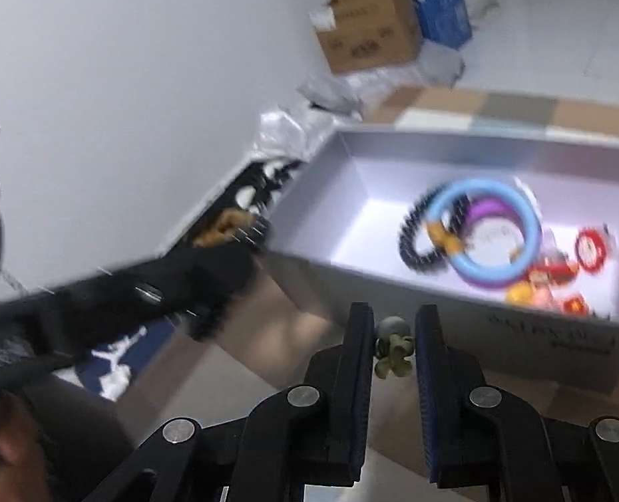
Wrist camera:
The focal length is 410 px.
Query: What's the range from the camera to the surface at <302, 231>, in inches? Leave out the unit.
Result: 9.4
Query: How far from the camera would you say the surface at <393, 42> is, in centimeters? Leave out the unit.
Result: 99.3
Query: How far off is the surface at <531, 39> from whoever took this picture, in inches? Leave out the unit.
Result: 43.6
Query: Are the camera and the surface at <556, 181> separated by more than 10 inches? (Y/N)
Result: N
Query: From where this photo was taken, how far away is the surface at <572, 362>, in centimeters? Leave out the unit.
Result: 13.1
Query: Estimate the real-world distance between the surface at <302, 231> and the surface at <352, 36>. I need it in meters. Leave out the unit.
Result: 0.981
